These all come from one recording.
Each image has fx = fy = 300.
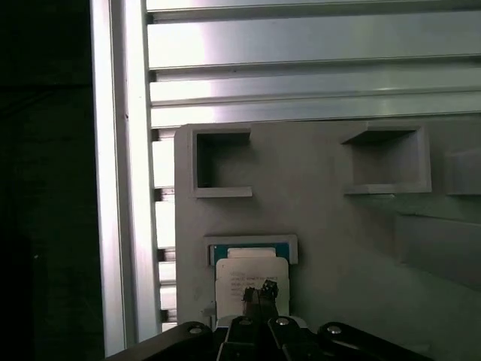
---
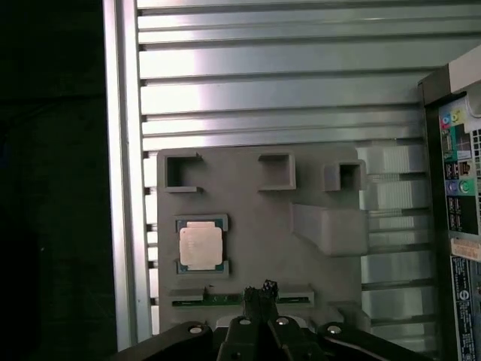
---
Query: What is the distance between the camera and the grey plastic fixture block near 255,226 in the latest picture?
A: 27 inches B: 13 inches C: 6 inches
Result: B
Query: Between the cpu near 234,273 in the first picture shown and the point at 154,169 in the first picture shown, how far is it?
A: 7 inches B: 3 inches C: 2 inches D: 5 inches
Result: B
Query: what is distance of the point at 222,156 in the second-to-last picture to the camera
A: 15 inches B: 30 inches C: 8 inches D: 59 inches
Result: C
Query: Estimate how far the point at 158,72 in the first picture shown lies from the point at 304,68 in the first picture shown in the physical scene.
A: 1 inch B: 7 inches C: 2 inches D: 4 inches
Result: D
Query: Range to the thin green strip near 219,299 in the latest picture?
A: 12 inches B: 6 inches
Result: A
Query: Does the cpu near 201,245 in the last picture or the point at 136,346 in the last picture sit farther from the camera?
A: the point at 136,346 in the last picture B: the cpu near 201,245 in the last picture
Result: B
